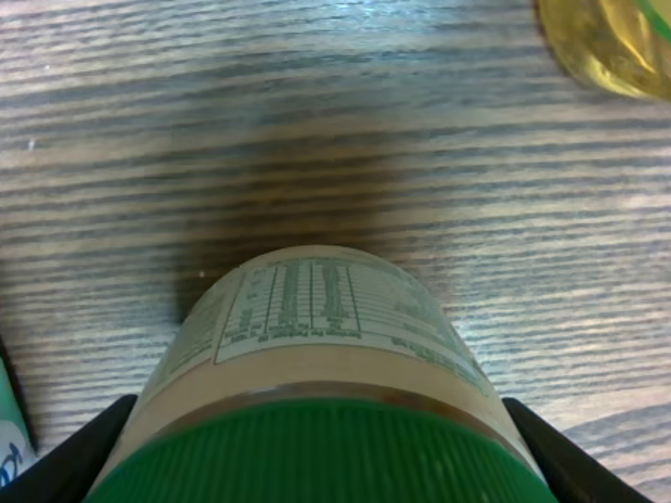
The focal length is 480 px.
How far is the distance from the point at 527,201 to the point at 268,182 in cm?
6.0

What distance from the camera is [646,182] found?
0.112 metres

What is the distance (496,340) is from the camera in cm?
12.3

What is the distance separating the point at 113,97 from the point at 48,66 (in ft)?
0.046

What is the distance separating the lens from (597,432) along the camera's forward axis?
0.435 feet

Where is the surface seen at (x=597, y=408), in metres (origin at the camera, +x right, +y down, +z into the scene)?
(0.071, 0.042, 0.130)

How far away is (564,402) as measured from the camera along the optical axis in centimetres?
12.9

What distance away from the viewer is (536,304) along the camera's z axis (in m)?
0.120

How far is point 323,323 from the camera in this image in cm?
7.4

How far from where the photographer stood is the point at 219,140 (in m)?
0.104

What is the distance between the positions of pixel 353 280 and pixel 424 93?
44mm

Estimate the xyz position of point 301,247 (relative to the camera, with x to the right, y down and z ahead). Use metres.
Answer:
(-0.008, -0.001, 0.112)

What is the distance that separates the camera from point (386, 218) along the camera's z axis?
11.2cm

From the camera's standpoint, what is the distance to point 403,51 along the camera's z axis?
101 mm

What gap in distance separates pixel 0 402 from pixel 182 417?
0.081 metres

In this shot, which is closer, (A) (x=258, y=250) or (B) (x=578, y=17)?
(B) (x=578, y=17)

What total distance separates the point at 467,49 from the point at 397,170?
1.14 inches

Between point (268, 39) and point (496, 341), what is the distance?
89mm

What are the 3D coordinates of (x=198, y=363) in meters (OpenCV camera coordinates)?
(-0.020, 0.016, 0.071)
